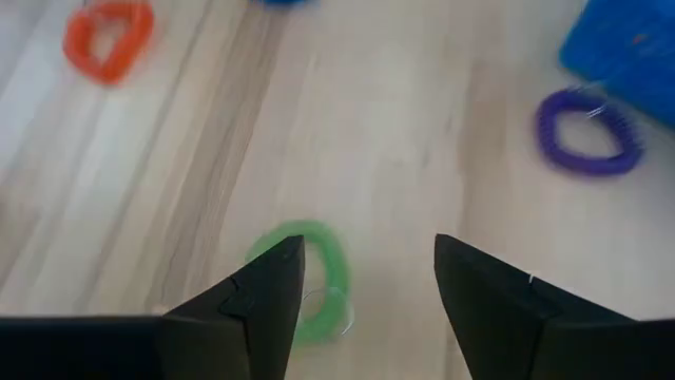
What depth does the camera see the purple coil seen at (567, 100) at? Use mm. 185 mm
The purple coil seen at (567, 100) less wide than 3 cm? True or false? false
